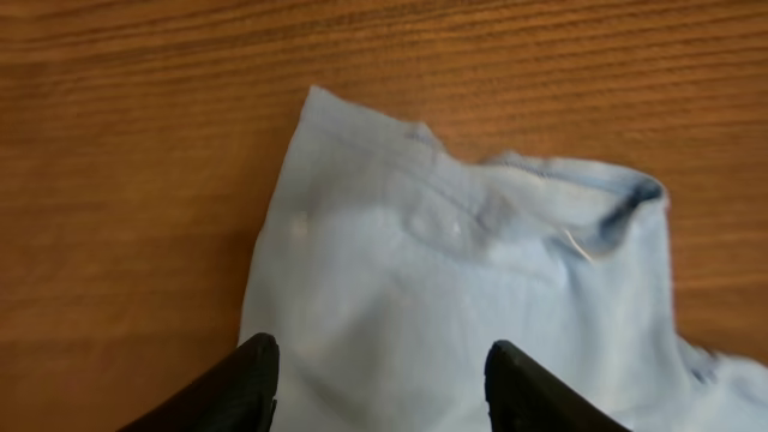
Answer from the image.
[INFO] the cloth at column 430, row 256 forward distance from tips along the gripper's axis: 3.3 inches.
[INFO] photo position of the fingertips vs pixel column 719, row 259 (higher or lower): Lower.
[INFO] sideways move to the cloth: 0.8 inches right.
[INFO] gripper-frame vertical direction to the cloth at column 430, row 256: Down.
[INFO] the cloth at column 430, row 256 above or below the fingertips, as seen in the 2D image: Above.
